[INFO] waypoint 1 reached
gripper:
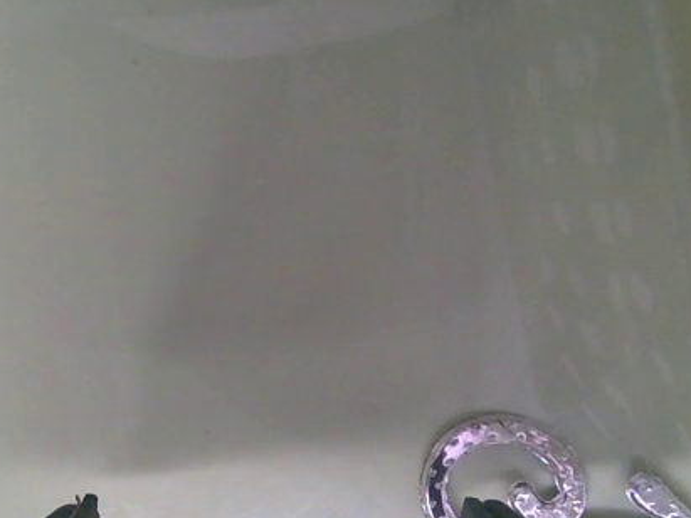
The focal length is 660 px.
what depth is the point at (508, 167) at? ~105 millimeters
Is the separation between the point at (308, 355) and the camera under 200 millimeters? yep
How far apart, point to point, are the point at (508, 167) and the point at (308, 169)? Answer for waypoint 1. ~30 millimeters
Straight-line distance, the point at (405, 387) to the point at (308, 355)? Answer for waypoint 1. ~17 millimeters
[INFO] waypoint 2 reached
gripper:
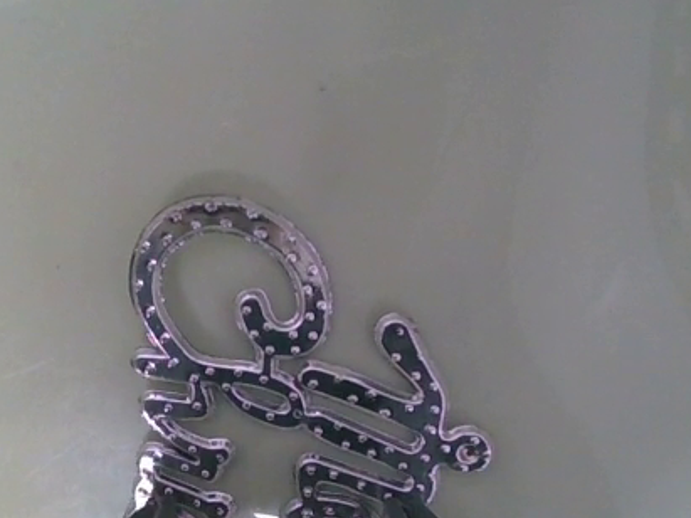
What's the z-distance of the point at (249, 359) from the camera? ~89 millimeters
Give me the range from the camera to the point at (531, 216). ~88 millimeters
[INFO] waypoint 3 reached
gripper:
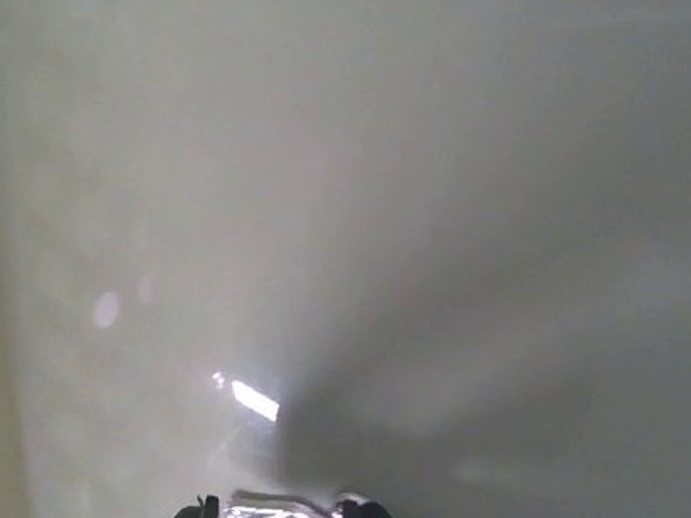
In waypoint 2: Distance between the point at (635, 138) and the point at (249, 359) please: ~56 millimeters
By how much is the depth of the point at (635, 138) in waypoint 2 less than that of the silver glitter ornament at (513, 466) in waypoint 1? 23 millimeters
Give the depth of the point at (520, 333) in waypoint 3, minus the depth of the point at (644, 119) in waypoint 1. -20 millimeters
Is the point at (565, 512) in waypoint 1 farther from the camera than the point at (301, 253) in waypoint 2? yep
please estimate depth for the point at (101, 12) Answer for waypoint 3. ~96 millimeters
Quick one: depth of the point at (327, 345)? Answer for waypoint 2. ~89 millimeters
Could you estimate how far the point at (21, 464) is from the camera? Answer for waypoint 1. ~104 millimeters
